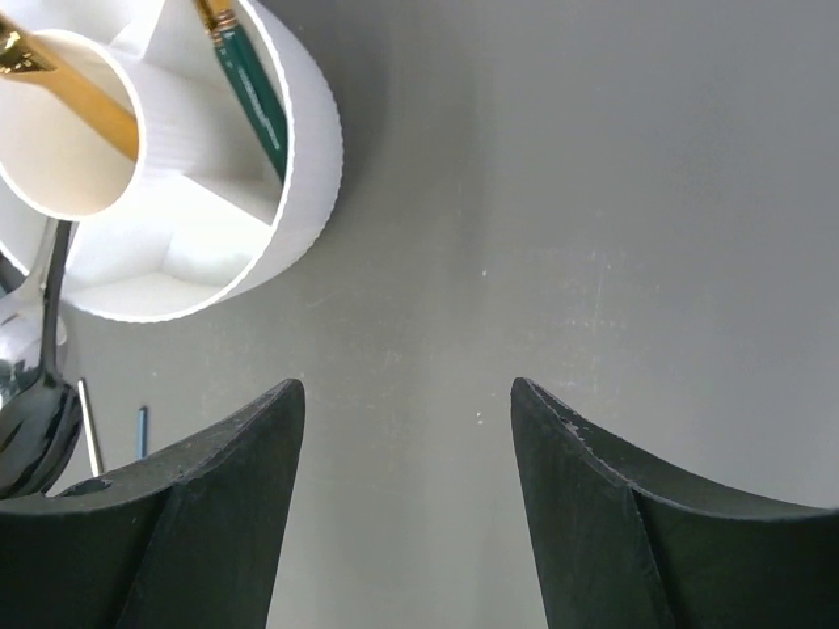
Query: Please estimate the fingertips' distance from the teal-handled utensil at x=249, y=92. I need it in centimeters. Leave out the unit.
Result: 13.9
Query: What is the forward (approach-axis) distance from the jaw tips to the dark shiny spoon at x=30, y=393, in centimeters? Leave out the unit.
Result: 2.0
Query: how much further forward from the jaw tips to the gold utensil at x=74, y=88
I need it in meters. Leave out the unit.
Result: 0.103
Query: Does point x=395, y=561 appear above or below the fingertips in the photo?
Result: Below
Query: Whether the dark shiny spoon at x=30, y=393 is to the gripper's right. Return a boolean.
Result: False
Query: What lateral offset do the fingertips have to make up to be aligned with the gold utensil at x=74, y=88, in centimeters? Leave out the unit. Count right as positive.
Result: -12.1
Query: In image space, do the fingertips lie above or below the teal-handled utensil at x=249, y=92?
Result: Below
